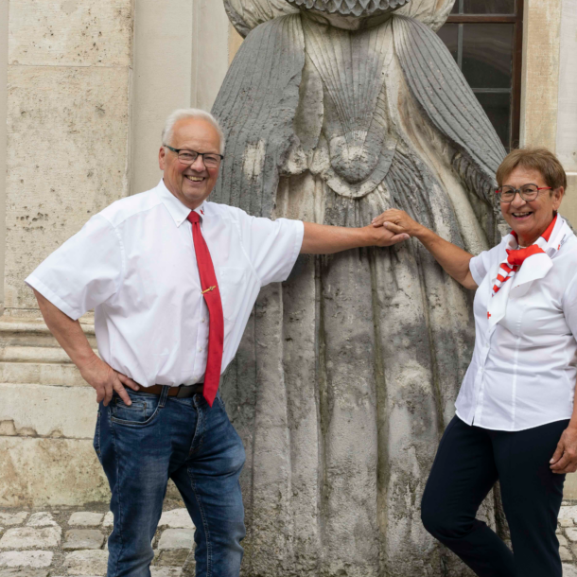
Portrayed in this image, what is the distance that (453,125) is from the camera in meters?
3.41

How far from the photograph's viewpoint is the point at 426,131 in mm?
3481

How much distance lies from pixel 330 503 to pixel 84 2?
2902 mm

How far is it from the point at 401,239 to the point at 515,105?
2601mm

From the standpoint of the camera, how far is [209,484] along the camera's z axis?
313cm

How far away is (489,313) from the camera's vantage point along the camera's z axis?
3051mm

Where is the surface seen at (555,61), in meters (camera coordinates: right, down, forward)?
(1.34, -1.13, 5.29)

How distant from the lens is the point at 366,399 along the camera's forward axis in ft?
11.2

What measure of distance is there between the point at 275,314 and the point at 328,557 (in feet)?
2.60

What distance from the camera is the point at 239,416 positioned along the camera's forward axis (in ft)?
11.1

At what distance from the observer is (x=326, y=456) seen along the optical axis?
3.43m

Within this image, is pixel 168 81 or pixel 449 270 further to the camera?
pixel 168 81

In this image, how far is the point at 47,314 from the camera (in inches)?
116

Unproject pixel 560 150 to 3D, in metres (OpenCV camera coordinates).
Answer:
(1.37, -0.70, 5.35)

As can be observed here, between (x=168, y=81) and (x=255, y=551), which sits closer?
(x=255, y=551)

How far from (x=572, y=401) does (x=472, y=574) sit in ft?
2.63

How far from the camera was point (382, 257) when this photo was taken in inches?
135

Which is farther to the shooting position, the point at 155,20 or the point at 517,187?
the point at 155,20

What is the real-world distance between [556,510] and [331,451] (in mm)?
723

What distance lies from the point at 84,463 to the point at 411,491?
7.23 ft

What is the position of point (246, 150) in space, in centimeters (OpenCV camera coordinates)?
(-13, -44, 337)
